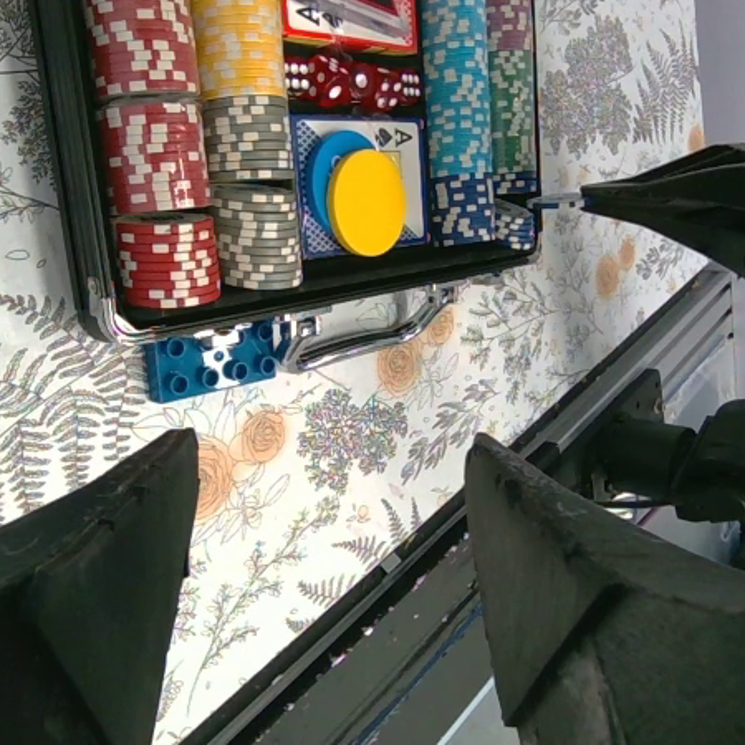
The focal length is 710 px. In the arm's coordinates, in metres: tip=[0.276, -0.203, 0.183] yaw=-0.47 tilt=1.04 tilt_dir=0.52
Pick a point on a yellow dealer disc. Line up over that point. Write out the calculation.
Yellow dealer disc: at (365, 189)
Spot straight below the gripper: (24, 380)
Gap right in the image ≈ 0.143 m
Gap up in the image ≈ 0.084 m
Image right, in the arm's axes = (cos(yaw), sin(yaw)) = (cos(-0.47), sin(-0.47)) = (0.892, -0.453)
Image up, in the arm's axes = (-sin(yaw), cos(yaw)) = (0.453, 0.892)
Move = gap right * image right + gap up * image up = 0.143 * (0.892, -0.453) + 0.084 * (0.453, 0.892) = (0.166, 0.010) m
Target = tip + move = (0.276, -0.203) + (0.166, 0.010) = (0.442, -0.193) m
Length of the move = sqrt(0.166^2 + 0.010^2) = 0.166 m
Lined up already (within 0.02 m)? 0.166 >= 0.02, so no
